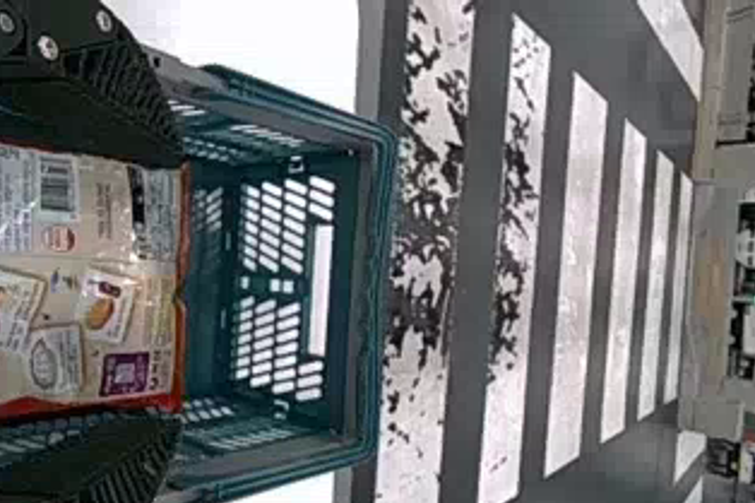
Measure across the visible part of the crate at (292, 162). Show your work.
Actual span ~ 20.2 cm
Opposite edges: (272, 87), (272, 484)
Span in the image = 484 - 87 = 397 px
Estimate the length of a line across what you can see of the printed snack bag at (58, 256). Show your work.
Actual span ~ 14.3 cm
Opposite edges: (58, 155), (58, 407)
Span in the image = 407 - 155 = 252 px
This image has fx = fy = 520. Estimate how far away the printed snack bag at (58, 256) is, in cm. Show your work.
Depth = focal length * actual span / span in the image = 520 * 14.3 / 252 = 29.5 cm
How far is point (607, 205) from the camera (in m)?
3.353
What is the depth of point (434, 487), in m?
2.060
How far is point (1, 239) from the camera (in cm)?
26.5
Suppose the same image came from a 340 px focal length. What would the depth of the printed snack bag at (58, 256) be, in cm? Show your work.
Depth = focal length * actual span / span in the image = 340 * 14.3 / 252 = 19.3 cm
